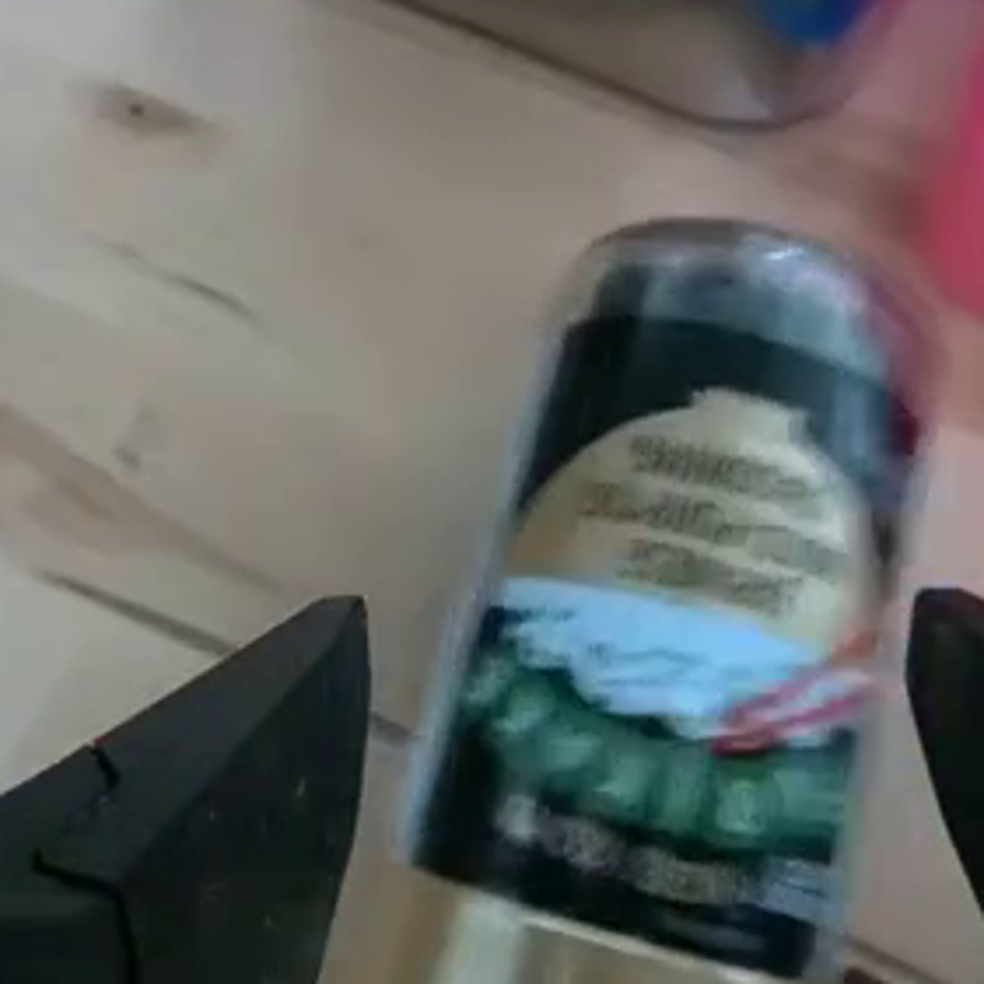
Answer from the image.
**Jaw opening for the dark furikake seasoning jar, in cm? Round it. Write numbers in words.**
five centimetres

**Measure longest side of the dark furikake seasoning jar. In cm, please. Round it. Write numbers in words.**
nine centimetres

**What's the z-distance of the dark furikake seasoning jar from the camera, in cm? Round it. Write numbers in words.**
thirteen centimetres

